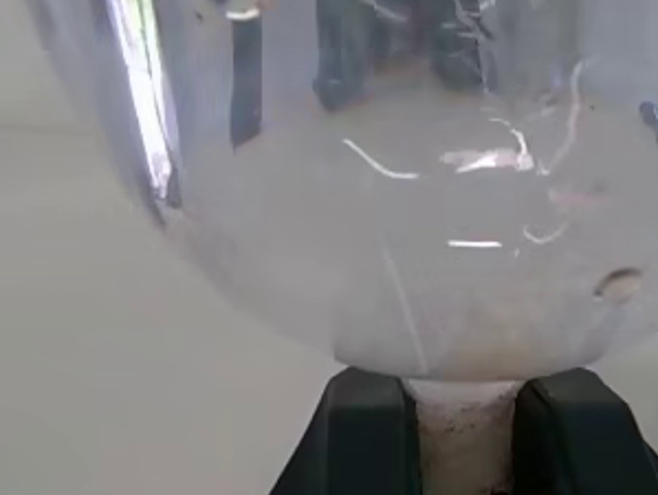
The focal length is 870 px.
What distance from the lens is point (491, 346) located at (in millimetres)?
80

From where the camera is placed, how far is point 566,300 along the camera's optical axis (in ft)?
0.259

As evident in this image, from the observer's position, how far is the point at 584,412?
75mm

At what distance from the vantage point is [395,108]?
7.6cm

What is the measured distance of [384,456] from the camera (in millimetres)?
70

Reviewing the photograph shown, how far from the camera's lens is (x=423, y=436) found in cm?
8.2

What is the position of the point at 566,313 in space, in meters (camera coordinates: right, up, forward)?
(0.022, -0.006, 0.079)

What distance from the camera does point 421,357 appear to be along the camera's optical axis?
79 mm

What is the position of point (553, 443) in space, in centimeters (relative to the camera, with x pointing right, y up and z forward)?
(1.9, -1.7, 7.2)

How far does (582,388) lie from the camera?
7.9 cm

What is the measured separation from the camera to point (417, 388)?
0.081 m

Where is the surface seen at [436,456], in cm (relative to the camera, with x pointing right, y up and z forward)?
(1.0, -2.0, 8.2)
